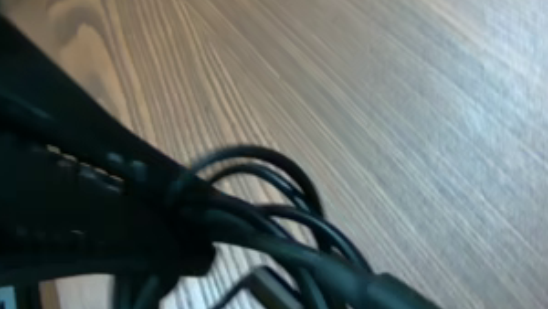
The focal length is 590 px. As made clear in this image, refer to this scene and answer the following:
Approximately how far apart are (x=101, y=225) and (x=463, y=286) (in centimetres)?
19.4

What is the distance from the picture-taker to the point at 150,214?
0.141 metres

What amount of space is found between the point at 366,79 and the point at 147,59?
23.3cm

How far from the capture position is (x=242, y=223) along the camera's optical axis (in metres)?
0.144

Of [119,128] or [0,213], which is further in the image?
[119,128]

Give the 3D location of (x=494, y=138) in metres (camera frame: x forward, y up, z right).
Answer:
(0.295, 0.008, 0.107)

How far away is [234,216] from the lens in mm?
144

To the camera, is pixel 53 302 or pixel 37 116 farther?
pixel 53 302

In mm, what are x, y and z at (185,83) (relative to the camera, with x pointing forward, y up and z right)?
(466, 57, -71)

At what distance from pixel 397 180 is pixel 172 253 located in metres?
0.196

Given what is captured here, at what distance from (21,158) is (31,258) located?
33 millimetres

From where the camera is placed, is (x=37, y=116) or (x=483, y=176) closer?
(x=37, y=116)

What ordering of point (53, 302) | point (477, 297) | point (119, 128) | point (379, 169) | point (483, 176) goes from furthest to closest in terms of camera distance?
point (53, 302) > point (379, 169) > point (483, 176) > point (477, 297) > point (119, 128)

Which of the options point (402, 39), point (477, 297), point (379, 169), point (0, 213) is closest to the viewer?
point (0, 213)

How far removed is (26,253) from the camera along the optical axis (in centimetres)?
14.6

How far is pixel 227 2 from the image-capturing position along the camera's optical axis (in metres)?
0.476

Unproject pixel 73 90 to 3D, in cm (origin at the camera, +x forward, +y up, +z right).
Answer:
(14.0, 1.5, -4.8)

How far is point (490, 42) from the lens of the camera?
1.040 ft

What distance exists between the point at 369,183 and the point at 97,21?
15.59 inches

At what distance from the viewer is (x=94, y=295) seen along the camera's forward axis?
428 millimetres

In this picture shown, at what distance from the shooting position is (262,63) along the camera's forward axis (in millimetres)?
420

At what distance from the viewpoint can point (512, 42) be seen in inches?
12.20

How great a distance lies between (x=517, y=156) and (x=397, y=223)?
2.62 inches
